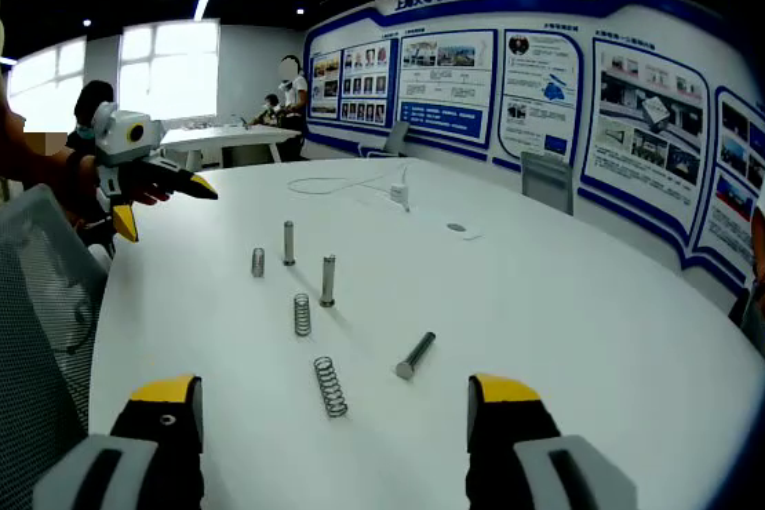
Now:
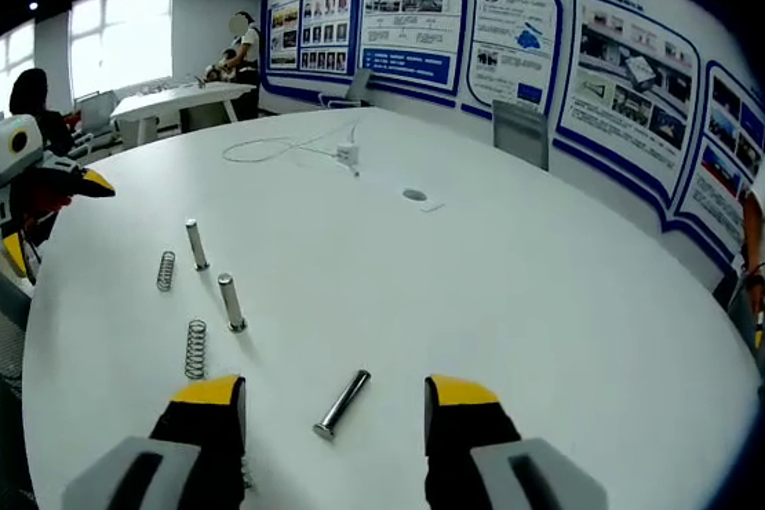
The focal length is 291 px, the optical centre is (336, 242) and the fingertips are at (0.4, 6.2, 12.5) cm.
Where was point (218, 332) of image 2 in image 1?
[311, 307]
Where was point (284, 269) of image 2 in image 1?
[359, 269]
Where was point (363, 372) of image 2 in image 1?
[431, 334]
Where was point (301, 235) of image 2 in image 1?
[369, 248]
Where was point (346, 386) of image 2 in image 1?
[419, 340]
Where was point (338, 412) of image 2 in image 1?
[415, 355]
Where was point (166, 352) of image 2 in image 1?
[264, 321]
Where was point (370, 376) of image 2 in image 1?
[435, 338]
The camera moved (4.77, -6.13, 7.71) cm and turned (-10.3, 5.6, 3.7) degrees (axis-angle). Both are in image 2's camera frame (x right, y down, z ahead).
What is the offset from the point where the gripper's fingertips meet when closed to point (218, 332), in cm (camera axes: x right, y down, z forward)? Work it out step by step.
In image 1: (311, 307)
Lens distortion: too large to triangulate
Depth by eye ≈ 22.9 cm
Right of the camera ≈ -10.2 cm
Down from the camera ≈ 7.8 cm
From the fingertips = (right, down, depth) - fingertips = (-10.2, 7.8, 22.9) - (0.4, 6.2, 12.5) = (-10.6, 1.6, 10.4) cm
Would closing now pinch that exact spot? no
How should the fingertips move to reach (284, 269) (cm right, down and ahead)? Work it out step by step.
In image 1: (359, 269)
Lens distortion: small
Corrected for the turn = (359, 269) rotated by (10.3, -5.6, -3.7) degrees = (330, 216)
Disparity in y = 216 - 269 = -53 px
Pixels from centre = 216 - 242 = -26 px
Depth = (focal length × move down - pixels from centre × move ahead) / disparity = (291 × (-6.13) - (-26) × 7.71) / (-53) = (-1783.83 - (-200.46)) / (-53) = -1583.37 / (-53) = 29.9 cm
Right of the camera = (x - centre x) × depth / focal length = (284 - 336) × 29.9 / 291 = -5.3 cm
Down from the camera = (y - centre y) × depth / focal length = (269 - 242) × 29.9 / 291 = 2.8 cm
From the fingertips = (right, down, depth) - fingertips = (-5.3, 2.8, 29.9) - (0.4, 6.2, 12.5) = (-5.7, -3.4, 17.4) cm
Would closing now pinch that exact spot? no
